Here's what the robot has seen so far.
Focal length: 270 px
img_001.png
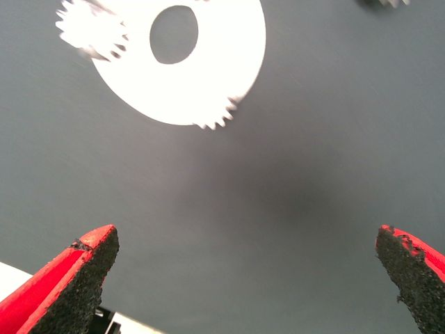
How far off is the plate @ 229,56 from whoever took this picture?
~21.6 centimeters
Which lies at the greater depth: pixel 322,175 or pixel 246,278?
pixel 246,278
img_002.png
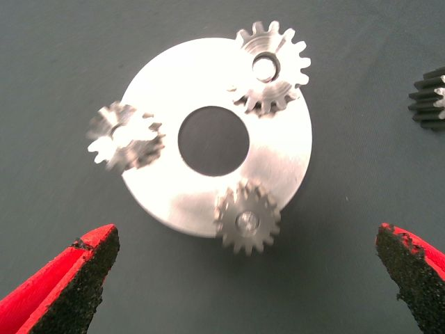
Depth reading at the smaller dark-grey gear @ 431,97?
~17.1 centimeters
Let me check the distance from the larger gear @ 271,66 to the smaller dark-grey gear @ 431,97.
~10.8 centimeters
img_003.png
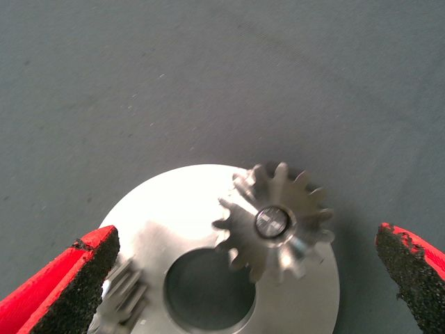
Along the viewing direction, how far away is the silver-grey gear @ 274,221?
~10.7 centimeters
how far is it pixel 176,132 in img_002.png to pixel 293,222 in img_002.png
~10.9 centimeters
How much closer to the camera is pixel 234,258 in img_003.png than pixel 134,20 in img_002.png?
7.5 centimeters
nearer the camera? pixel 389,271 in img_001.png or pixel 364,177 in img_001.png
pixel 389,271 in img_001.png
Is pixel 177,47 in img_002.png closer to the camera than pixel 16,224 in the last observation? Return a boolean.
false
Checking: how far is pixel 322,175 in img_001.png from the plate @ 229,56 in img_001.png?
~13.5 centimeters
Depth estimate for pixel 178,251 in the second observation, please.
~20.5 centimeters
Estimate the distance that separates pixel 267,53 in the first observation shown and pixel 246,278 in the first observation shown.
~23.0 centimeters
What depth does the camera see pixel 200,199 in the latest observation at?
~13.9 centimeters
